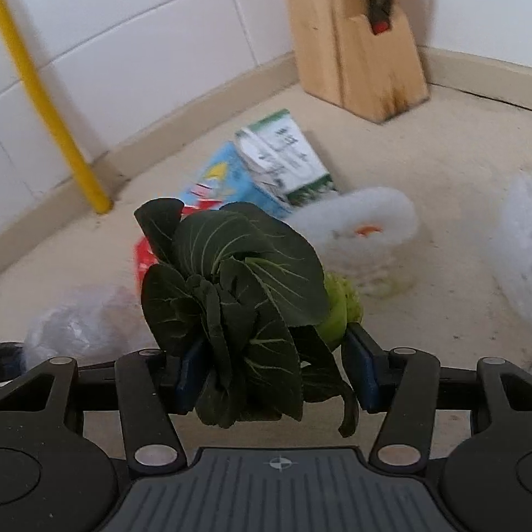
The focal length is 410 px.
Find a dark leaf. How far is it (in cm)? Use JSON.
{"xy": [157, 217], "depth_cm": 14.5}
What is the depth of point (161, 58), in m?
0.435
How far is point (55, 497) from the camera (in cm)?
4.3
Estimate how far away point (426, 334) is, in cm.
21.5
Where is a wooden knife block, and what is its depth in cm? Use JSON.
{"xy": [374, 76], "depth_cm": 36.9}
